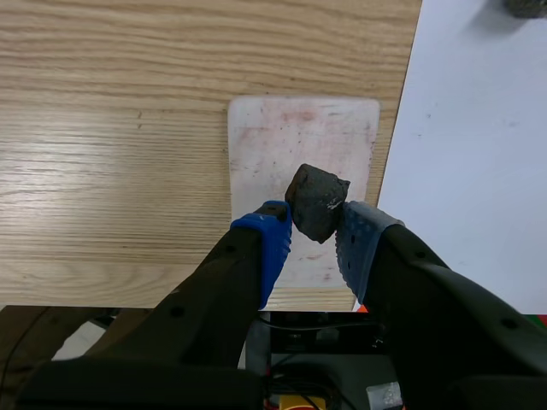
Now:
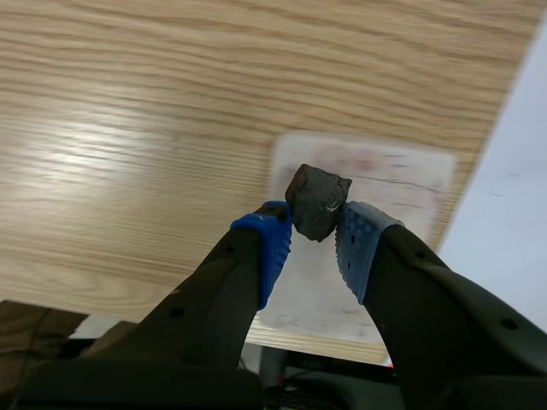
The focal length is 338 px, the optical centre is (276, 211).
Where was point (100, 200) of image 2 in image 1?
[72, 185]
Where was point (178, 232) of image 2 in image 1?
[150, 207]
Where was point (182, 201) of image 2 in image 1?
[150, 175]
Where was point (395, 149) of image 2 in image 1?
[328, 100]
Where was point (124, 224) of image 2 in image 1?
[97, 206]
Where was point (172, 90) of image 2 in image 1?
[131, 71]
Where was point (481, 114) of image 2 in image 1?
[394, 66]
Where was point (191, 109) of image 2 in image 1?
[149, 87]
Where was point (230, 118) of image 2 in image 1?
[186, 91]
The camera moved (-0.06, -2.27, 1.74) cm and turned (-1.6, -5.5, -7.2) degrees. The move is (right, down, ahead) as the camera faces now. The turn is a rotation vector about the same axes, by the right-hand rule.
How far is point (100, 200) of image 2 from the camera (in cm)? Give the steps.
Match in image 1: (72, 185)
Lens distortion: small
With the camera's turn undone = (72, 185) rotated by (1.6, 5.5, 7.2) degrees = (118, 155)
Shift in y = 155 − 200 = -45 px
Pixels from centre = 155 − 211 = -56 px
Depth = (focal length × move down − pixels from centre × move ahead) / shift = (338 × (-2.27) − (-56) × 1.74) / (-45) = (-767.26 − (-97.44)) / (-45) = -669.82 / (-45) = 14.9 cm
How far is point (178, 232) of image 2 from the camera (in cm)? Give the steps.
Match in image 1: (150, 207)
Lens distortion: small
With the camera's turn undone = (150, 207) rotated by (1.6, 5.5, 7.2) degrees = (188, 185)
Shift in y = 185 − 232 = -47 px
Pixels from centre = 185 − 211 = -26 px
Depth = (focal length × move down − pixels from centre × move ahead) / shift = (338 × (-2.27) − (-26) × 1.74) / (-47) = (-767.26 − (-45.24)) / (-47) = -722.02 / (-47) = 15.4 cm
